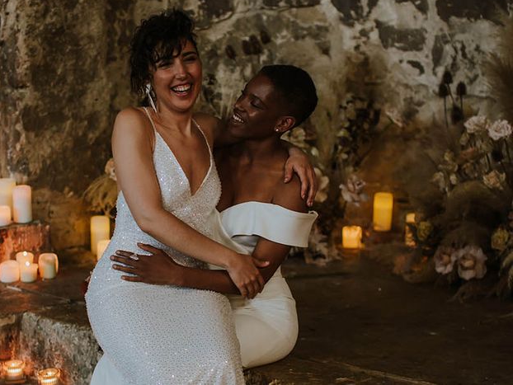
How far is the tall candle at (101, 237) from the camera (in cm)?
429.3
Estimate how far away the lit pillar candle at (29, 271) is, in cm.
389.5
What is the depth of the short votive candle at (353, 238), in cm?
432.0
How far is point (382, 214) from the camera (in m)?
4.340
